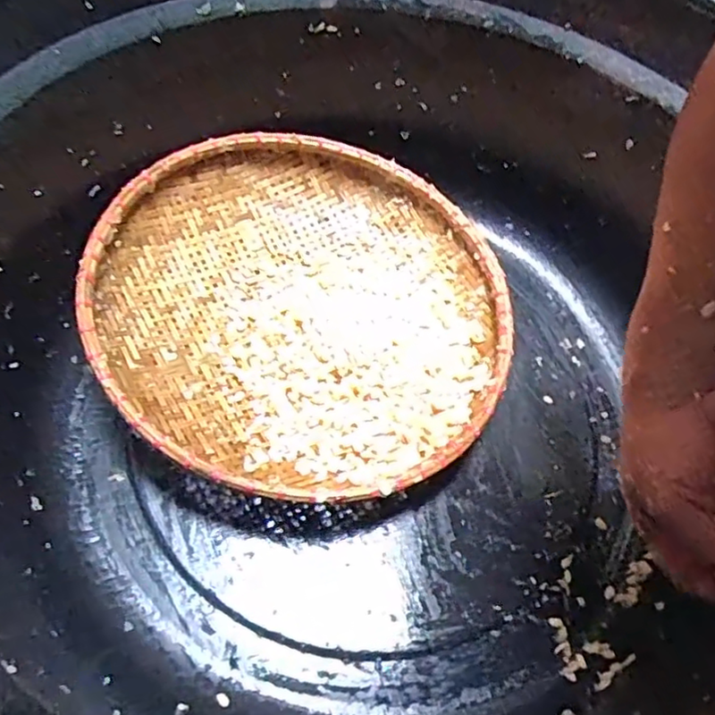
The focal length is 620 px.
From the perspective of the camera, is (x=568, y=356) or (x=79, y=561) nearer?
(x=79, y=561)

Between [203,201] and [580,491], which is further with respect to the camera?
[203,201]

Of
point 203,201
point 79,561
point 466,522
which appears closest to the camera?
point 79,561

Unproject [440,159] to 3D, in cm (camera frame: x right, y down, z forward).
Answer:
(8.6, -20.7, 65.1)

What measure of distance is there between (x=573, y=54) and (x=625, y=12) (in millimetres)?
48

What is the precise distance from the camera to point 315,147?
614 millimetres

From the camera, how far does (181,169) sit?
0.573 m

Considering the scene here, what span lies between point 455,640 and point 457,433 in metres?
0.155

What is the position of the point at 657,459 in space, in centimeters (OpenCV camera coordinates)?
(17.3, 5.9, 35.9)

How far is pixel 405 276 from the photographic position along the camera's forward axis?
60.9 centimetres

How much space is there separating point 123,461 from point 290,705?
0.218 m

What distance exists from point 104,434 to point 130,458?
0.032 m

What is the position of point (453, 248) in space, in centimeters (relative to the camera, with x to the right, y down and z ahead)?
(9.5, -10.7, 61.5)

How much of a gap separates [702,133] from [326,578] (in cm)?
37.4

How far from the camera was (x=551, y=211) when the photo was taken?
62.9 centimetres

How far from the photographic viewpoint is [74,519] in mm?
461

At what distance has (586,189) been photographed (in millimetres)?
598

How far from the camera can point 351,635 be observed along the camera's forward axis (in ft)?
1.462

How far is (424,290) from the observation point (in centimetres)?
60.2

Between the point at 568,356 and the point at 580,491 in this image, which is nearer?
the point at 580,491

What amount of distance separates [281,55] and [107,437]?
359mm

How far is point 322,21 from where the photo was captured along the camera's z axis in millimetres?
535

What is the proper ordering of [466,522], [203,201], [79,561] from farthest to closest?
[203,201], [466,522], [79,561]
